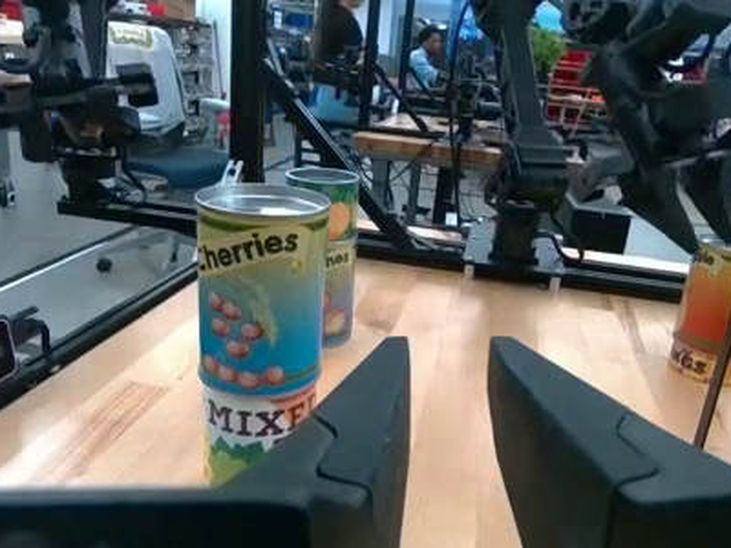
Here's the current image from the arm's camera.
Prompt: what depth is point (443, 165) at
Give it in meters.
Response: 2.059 meters from the camera.

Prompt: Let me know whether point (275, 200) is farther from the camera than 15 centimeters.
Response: Yes

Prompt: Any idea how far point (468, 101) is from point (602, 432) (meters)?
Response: Best guess: 2.088 meters.

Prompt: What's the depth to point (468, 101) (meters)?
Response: About 2.031 meters.

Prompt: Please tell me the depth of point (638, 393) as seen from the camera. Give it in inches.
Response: 19.6 inches from the camera.

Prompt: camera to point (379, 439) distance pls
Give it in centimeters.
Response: Roughly 6.6 centimeters from the viewpoint.

